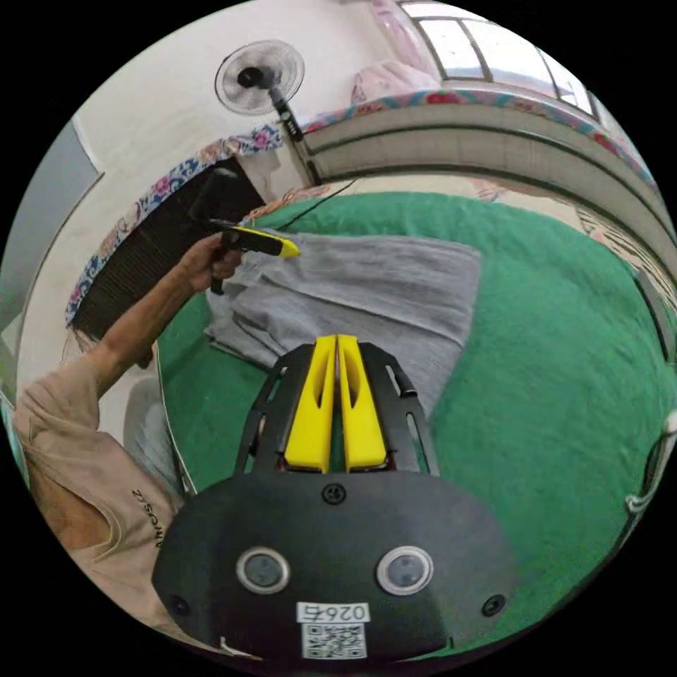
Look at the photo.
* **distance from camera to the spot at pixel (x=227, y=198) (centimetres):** 83
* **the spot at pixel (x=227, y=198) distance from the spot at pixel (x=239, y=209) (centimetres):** 10
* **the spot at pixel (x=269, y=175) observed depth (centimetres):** 95
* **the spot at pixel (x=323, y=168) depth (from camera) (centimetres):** 102
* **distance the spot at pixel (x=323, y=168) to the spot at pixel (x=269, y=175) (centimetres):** 37
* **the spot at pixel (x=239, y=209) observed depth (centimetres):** 90
